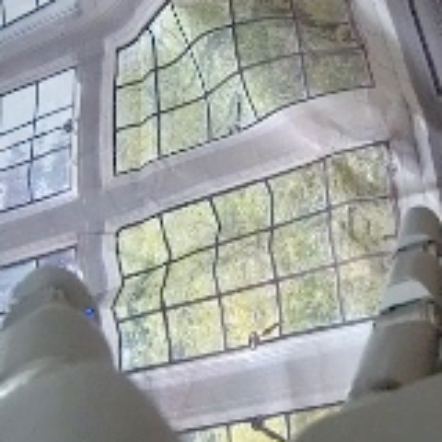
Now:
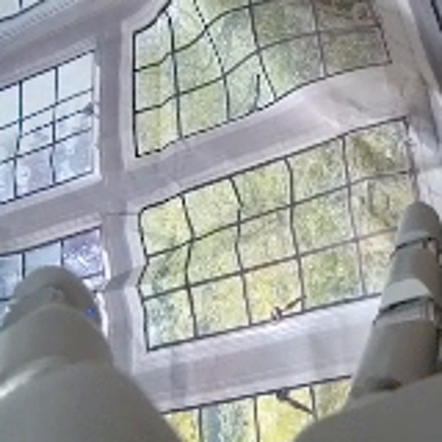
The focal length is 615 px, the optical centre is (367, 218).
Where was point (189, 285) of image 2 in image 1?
[165, 308]
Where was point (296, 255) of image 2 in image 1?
[275, 279]
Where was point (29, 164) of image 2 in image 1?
[5, 180]
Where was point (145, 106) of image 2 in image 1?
[125, 124]
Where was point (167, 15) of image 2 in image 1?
[150, 32]
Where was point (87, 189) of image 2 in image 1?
[64, 207]
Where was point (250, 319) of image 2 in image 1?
[226, 344]
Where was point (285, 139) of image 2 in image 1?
[266, 161]
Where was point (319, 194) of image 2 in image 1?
[298, 218]
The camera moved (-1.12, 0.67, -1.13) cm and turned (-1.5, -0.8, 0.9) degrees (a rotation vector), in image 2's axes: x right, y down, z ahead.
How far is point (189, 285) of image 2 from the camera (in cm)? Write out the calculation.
Same point in image 1: (165, 308)
Lens distortion: small, but non-square pixels can throw off triangulation
Estimated depth: about 69.0 cm
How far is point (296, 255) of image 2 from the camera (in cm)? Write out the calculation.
Same point in image 1: (275, 279)
Lens distortion: small, but non-square pixels can throw off triangulation
Estimated depth: about 64.1 cm
